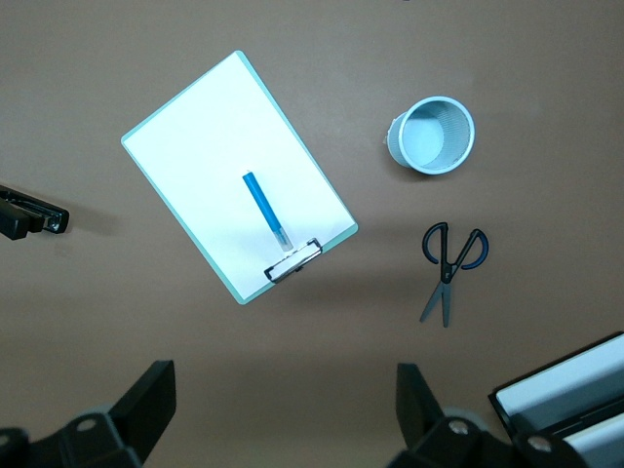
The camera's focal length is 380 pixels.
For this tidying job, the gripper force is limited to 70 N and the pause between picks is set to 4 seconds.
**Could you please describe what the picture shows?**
The picture shows a clipboard with white paper and a blue pen, a light blue mesh cup, a pair of scissors and a partly visible black stapler on a brown surface, with dark gripper parts along the bottom edge.

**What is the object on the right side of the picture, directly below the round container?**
A pair of scissors

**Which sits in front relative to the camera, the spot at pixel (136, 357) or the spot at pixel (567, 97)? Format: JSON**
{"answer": "spot at pixel (567, 97)"}

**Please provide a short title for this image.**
Office Supplies on a Brown Surface

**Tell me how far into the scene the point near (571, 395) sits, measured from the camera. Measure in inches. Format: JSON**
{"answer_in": 22.6}

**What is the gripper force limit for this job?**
The gripper force limit is 70 N.

